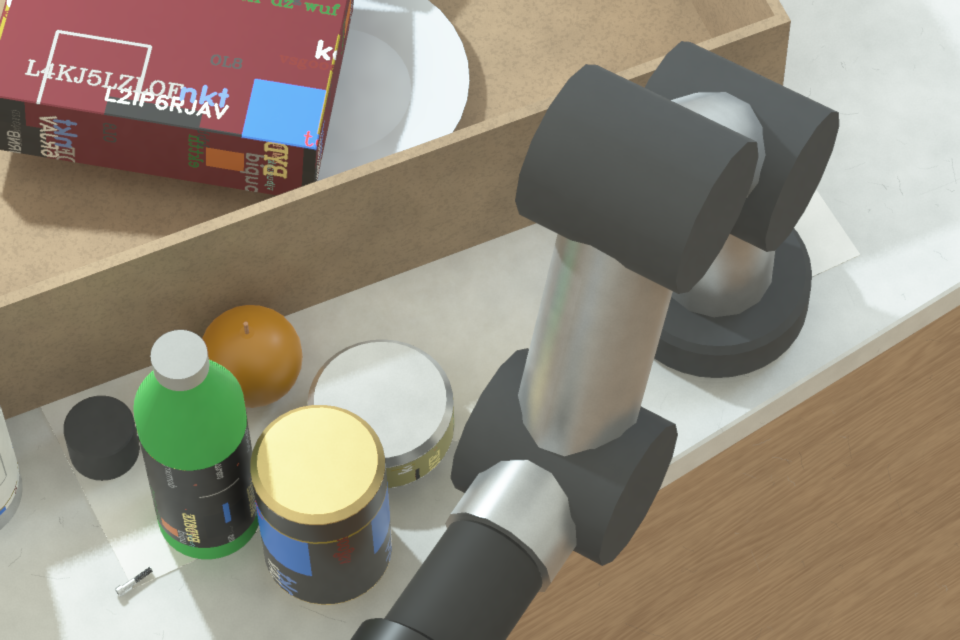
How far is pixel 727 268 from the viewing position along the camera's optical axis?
181.5 cm

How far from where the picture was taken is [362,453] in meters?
1.734

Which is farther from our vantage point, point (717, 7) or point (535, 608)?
point (535, 608)

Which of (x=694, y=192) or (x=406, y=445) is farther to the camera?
(x=406, y=445)

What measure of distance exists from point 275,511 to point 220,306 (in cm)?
18.9

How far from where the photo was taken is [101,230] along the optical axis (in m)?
1.935

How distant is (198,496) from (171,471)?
0.096 ft

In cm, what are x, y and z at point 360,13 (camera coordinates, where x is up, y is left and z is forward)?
(19.4, 7.6, 200.4)

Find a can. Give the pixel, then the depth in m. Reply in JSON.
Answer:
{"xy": [322, 504], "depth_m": 1.718}

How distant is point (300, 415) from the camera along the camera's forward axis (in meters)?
1.746

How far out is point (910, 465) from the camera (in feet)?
8.687

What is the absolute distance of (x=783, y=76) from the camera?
6.277ft

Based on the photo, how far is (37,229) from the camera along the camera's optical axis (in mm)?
1936

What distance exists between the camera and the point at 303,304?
1904mm

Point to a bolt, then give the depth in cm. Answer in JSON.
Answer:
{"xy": [132, 582], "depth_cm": 181.2}

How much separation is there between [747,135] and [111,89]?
0.413 meters

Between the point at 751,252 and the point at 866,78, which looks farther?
the point at 866,78

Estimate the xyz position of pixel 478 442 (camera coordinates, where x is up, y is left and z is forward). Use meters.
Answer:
(-0.066, 0.001, 1.710)

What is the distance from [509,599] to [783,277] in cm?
31.1
